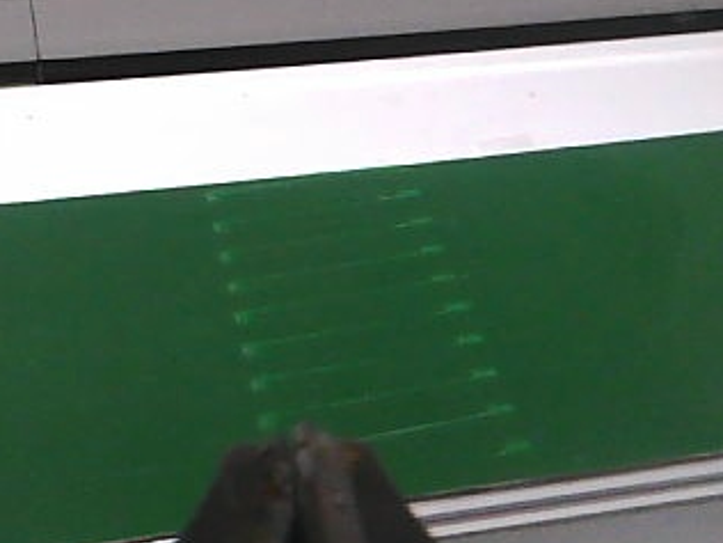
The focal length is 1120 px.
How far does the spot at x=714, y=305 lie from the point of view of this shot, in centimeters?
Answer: 39.9 cm
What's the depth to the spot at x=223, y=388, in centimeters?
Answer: 35.4 cm
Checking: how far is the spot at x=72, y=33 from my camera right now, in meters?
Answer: 0.559 m
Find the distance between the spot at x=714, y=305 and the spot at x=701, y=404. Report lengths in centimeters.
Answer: 4.6 cm
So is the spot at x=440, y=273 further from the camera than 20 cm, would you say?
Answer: yes
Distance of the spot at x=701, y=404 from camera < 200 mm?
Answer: no
